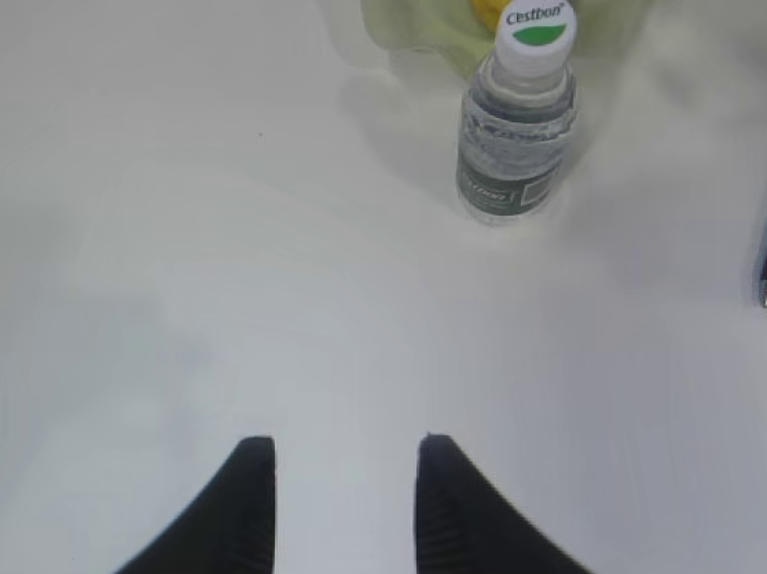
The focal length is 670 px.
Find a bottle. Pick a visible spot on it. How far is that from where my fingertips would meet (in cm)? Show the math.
Where the fingertips would meet: at (343, 486), depth ≈ 12.0 cm
Bottle: at (518, 102), depth ≈ 31.3 cm
Ahead = object depth - fingertip depth = 31.3 - 12.0 = 19.3 cm
Right of the fingertips ≈ 8.4 cm
Down from the fingertips ≈ -12.7 cm
Total distance = √(ahead² + right² + down²) = √(19.3² + 8.4² + (-12.7)²) = 24.6 cm
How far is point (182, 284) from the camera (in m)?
0.473
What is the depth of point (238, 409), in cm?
44.5
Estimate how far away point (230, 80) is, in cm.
50.6
